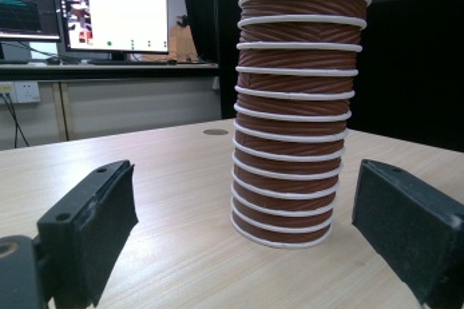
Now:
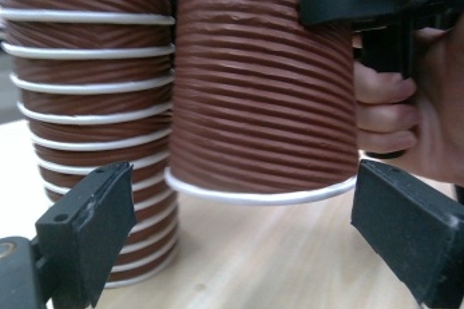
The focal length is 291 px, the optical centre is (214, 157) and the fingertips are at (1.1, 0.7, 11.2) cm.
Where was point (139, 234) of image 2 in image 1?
[306, 204]
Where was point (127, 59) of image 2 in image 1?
[337, 51]
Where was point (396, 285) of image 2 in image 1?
out of view
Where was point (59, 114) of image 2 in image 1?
[275, 90]
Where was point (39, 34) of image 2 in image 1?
[277, 31]
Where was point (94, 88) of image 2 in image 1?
[309, 71]
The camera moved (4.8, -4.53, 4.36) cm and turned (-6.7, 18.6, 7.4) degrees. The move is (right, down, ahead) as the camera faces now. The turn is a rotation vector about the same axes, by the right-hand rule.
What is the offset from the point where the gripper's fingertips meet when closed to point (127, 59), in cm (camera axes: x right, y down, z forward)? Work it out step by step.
Same point in image 1: (337, 51)
Lens distortion: small
With the camera's turn undone = (337, 51) rotated by (6.7, -18.6, -7.4) degrees = (223, 11)
Parallax in x = 223 - 127 = 96 px
Pixels from centre = 223 - 214 = 9 px
Depth = (focal length * move right - pixels from centre * move ahead) / parallax = (291 * 4.8 - 9 * 4.36) / 96 = (1396.8 - 39.24) / 96 = 1357.56 / 96 = 14.1 cm
Right of the camera = (x - centre x) * depth / focal length = (127 - 214) * 14.1 / 291 = -4.2 cm
Down from the camera = (y - centre y) * depth / focal length = (59 - 157) * 14.1 / 291 = -4.7 cm
Offset = (right, down, depth) - fingertips = (-4.2, -4.7, 14.1) - (1.1, 0.7, 11.2) = (-5.3, -5.4, 2.9) cm
Between the fingers? no
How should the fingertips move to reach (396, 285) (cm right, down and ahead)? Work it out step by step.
Same point in image 1: out of view, so can't triangulate
Estimated depth ~ 19.6 cm
Right of the camera ~ 12.5 cm
Down from the camera ~ 8.8 cm
Offset = (right, down, depth) - fingertips = (12.5, 8.8, 19.6) - (1.1, 0.7, 11.2) = (11.4, 8.1, 8.4) cm
Between the fingers? no
